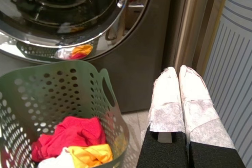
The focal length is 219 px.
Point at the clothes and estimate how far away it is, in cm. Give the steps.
Pixel: (72, 149)
Edge pixels: (73, 159), (110, 147)
Apparent size = √((110 − 73)² + (159 − 147)²) = 39 px
Physical size ≈ 11.5 cm
Depth = focal length × physical size / apparent size = 219 × 11.5 / 39 = 64.6 cm
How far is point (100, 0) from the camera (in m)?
0.613
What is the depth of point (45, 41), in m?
0.641
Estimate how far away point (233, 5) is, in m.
0.388
